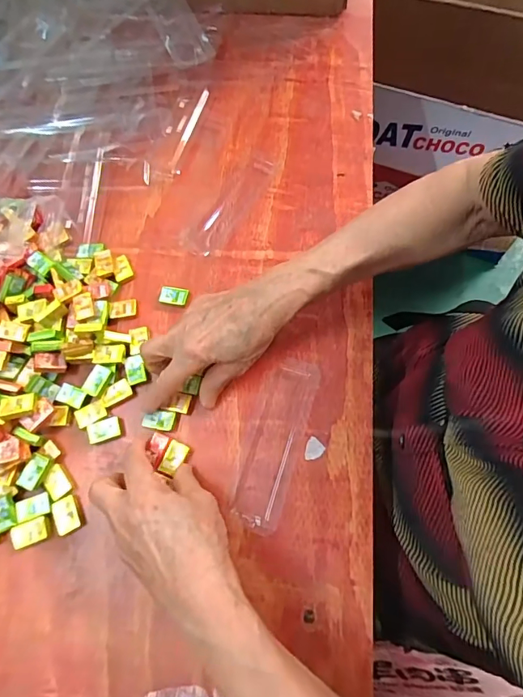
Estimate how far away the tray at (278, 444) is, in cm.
38.1
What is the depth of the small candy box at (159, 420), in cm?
38.6
